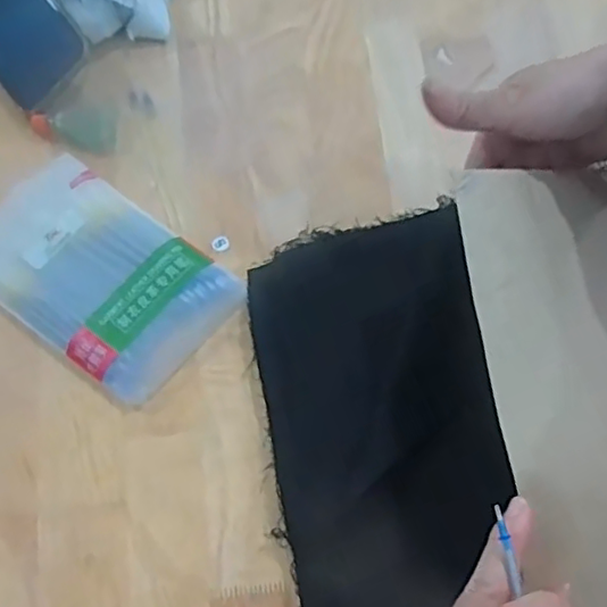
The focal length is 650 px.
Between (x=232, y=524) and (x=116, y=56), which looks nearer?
(x=232, y=524)

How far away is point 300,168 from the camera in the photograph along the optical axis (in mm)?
501

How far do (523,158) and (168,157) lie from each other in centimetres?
25.2

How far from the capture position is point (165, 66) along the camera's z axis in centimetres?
54.5

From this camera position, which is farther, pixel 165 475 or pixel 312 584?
pixel 165 475

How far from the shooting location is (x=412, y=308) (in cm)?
40.0

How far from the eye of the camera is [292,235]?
0.47m

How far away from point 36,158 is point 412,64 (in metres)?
0.29

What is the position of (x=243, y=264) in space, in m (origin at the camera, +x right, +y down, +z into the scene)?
(-0.041, -0.024, 0.466)

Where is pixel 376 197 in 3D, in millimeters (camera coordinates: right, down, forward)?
(53, -72, 486)

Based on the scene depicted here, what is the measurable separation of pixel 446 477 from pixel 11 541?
0.873ft

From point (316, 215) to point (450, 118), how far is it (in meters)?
0.13

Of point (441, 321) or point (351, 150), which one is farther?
point (351, 150)

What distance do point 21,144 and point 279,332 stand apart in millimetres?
248

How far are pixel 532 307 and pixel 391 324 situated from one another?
0.296 ft

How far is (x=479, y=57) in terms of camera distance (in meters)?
0.54

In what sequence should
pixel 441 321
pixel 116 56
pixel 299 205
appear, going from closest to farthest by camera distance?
pixel 441 321 → pixel 299 205 → pixel 116 56

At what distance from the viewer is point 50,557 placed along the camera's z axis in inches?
15.11

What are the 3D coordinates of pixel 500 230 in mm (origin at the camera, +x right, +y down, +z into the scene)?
(103, -36, 350)

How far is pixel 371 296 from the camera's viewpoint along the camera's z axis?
1.358ft

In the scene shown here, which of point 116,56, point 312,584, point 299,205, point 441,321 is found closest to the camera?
point 312,584

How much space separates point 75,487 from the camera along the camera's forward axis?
15.80 inches

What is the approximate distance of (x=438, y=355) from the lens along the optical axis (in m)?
0.38
